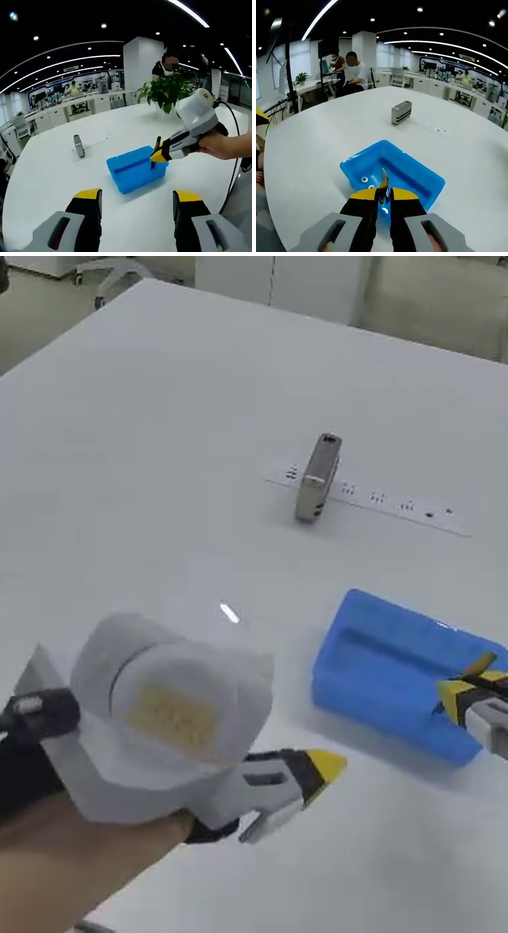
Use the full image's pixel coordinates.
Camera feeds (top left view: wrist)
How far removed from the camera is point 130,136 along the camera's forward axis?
1.920 ft

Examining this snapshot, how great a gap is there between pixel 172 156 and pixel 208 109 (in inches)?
4.73

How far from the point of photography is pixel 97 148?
51.2cm

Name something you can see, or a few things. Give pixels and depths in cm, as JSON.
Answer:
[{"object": "container", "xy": [126, 168], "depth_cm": 36.4}, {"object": "tweezers", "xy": [157, 143], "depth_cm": 26.5}]

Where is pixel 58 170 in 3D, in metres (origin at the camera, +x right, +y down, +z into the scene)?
(-0.293, 0.178, 0.385)

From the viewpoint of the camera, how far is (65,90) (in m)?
4.22

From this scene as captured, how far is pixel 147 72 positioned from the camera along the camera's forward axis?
268.0cm

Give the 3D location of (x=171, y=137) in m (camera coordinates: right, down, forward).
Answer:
(0.112, 0.029, 0.254)

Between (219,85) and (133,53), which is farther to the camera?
(219,85)

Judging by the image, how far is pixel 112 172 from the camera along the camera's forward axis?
0.29 meters

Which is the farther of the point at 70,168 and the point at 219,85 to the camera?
the point at 219,85

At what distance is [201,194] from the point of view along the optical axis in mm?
216

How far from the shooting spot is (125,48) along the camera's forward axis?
2888 millimetres

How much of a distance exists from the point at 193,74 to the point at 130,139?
5.71 metres

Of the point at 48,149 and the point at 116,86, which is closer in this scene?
the point at 48,149

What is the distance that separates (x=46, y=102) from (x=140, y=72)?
405.6 cm

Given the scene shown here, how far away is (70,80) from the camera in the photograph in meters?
4.61

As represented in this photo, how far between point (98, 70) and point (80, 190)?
561.5 cm
